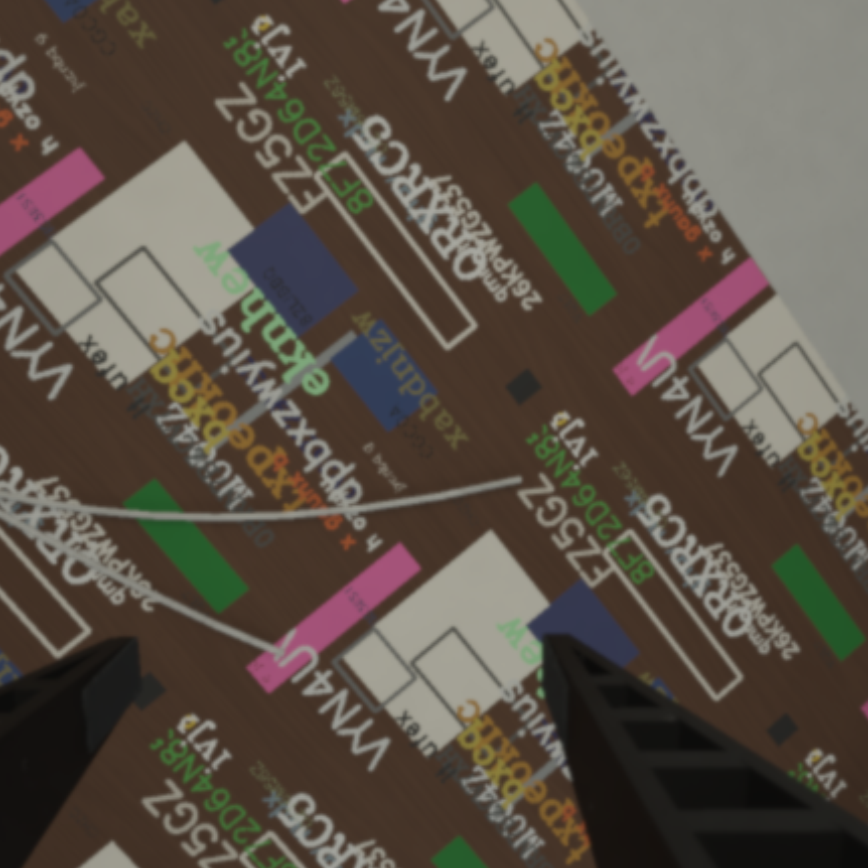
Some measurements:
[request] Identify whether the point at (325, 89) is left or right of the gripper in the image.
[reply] Left.
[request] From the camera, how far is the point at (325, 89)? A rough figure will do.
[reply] 0.35 m.
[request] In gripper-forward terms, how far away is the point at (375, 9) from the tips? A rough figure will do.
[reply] 0.27 m.
